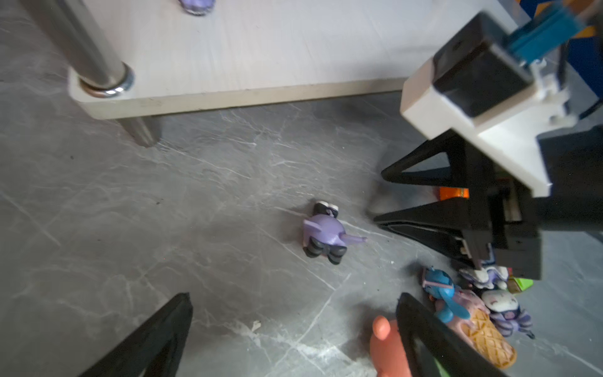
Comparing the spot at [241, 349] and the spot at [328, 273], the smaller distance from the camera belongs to the spot at [241, 349].
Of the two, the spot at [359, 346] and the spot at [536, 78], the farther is the spot at [359, 346].
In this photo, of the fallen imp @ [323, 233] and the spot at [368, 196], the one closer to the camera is the fallen imp @ [323, 233].
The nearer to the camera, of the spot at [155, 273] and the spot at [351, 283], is the spot at [155, 273].
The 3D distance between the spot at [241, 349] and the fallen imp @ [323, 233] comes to 4.0 inches.
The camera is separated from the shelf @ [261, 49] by 7.1 inches.
